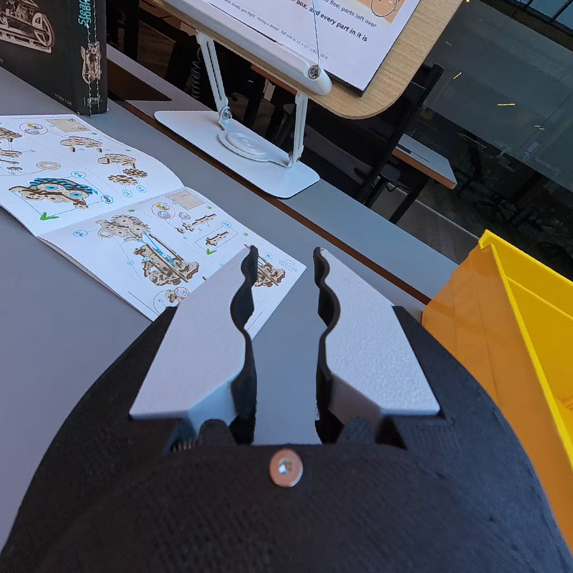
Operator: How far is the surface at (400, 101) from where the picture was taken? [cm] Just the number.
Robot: 99.5
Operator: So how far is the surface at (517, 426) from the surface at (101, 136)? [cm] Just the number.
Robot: 40.4
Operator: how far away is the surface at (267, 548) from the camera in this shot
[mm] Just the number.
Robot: 44
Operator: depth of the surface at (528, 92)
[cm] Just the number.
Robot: 302.7
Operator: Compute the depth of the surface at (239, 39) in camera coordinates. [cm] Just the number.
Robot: 26.6
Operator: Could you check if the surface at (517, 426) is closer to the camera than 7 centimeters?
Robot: No.
